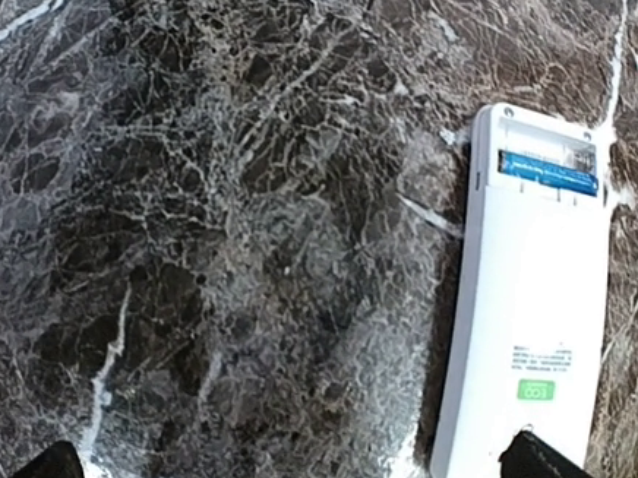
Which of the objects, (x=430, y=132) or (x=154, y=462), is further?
(x=430, y=132)

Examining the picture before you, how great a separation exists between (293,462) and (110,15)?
0.576 ft

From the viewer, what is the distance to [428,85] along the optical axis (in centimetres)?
18.2

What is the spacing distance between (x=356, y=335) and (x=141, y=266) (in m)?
0.074

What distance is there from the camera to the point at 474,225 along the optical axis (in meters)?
0.163

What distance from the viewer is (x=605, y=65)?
0.199 meters

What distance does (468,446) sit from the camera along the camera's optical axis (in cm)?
14.4

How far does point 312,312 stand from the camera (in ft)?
0.530

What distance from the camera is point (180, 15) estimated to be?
0.173m

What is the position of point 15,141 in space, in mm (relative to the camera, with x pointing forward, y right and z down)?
(156, -110, -34)

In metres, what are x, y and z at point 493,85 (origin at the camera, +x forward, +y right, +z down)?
(0.186, 0.071, -0.060)

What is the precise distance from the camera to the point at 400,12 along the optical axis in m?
0.186

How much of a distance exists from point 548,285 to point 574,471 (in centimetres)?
8.9

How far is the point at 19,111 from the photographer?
15.8cm

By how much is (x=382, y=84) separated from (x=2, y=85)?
0.146m

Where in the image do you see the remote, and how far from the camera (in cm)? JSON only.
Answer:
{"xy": [530, 322], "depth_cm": 15.3}
